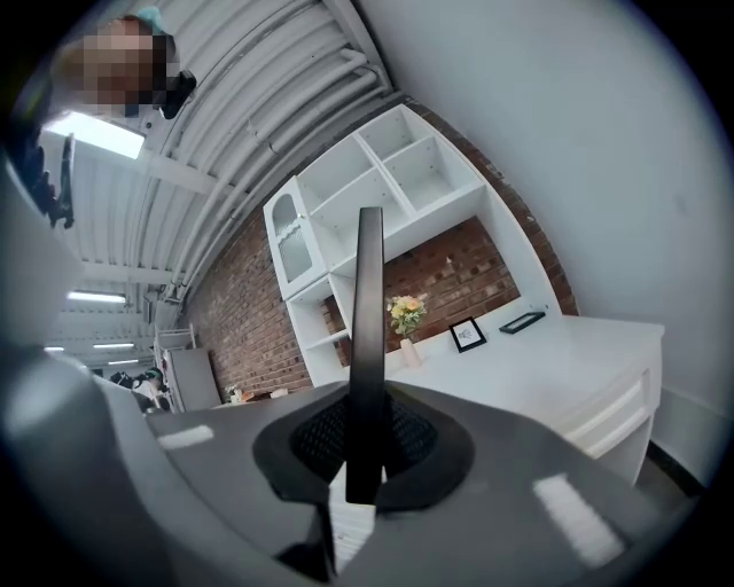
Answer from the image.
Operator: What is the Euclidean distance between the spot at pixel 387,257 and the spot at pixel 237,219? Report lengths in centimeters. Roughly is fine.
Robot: 175 centimeters
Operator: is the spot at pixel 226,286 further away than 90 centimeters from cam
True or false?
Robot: True
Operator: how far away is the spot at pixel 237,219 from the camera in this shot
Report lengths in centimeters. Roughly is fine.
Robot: It's roughly 150 centimeters from the lens.
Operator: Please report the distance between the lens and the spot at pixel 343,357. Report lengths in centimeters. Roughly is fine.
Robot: The camera is 98 centimeters from the spot at pixel 343,357.
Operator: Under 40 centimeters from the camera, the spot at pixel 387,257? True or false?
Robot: False
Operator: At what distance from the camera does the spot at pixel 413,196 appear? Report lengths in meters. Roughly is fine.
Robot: 0.79 meters, roughly.
